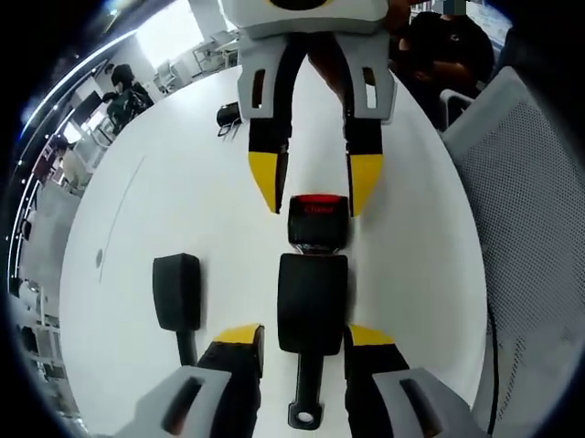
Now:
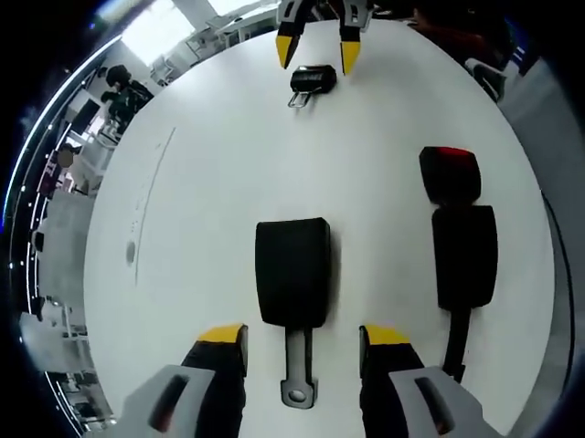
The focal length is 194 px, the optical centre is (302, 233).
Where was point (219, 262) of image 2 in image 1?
[148, 276]
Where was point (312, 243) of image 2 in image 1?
[187, 272]
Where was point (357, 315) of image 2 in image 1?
hidden
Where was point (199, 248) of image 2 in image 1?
[138, 263]
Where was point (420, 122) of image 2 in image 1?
[325, 164]
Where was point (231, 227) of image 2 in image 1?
[158, 251]
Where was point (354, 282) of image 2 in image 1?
[223, 308]
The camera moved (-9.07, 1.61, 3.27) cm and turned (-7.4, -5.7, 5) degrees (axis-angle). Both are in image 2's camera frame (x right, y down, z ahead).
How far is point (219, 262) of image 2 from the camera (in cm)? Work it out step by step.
Same point in image 1: (148, 276)
Lens distortion: too large to triangulate
Depth: about 17.7 cm
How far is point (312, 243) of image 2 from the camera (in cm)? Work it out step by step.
Same point in image 1: (187, 272)
Lens distortion: too large to triangulate
Depth: about 13.0 cm
